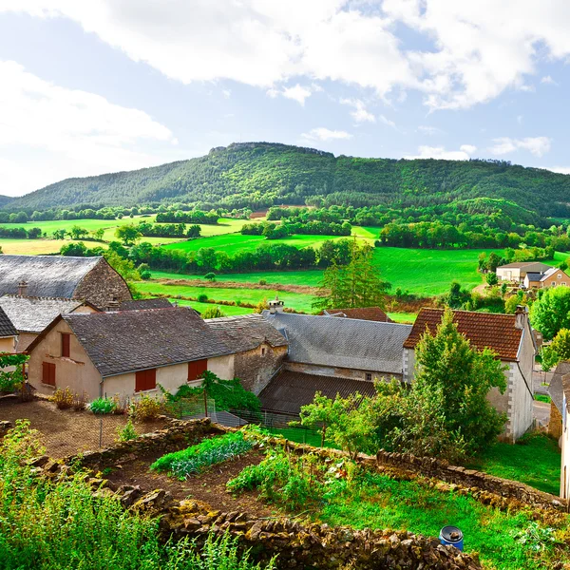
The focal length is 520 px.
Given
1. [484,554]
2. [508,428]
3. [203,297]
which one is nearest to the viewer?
[484,554]

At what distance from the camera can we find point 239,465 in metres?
14.0

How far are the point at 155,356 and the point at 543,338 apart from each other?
58382 millimetres

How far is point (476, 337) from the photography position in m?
30.5

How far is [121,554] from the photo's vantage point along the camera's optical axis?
726cm

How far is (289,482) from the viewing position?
40.2ft

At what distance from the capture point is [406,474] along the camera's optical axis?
14.1 meters

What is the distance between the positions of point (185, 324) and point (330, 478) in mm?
20539

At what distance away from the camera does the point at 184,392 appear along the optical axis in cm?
2870

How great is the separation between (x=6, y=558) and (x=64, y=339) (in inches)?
855

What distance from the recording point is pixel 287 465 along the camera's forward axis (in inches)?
520

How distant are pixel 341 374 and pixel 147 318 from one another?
14505 millimetres

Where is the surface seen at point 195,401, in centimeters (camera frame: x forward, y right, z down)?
(2700, -465, 603)

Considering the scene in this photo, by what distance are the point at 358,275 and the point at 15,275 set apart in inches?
1602

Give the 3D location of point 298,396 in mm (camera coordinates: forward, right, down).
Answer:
(34688, 916, 7426)

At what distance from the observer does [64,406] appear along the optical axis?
68.4ft

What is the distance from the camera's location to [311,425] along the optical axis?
61.6 feet

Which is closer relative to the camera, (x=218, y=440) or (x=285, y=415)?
(x=218, y=440)

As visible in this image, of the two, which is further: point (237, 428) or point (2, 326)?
point (2, 326)

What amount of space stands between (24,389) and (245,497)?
14.4 m

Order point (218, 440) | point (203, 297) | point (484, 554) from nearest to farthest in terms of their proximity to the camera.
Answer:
point (484, 554) → point (218, 440) → point (203, 297)

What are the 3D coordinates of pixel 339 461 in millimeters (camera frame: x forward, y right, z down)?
(14648, 1535, 4951)

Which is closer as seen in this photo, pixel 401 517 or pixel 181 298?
pixel 401 517
